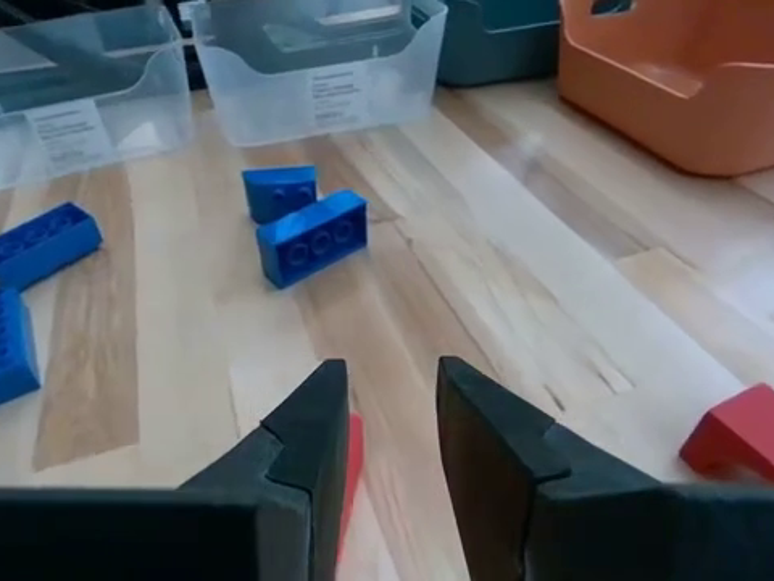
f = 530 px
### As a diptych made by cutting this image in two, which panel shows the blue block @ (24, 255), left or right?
left

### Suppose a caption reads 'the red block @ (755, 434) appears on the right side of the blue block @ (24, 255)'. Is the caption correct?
yes

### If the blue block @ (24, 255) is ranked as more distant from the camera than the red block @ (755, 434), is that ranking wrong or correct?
correct

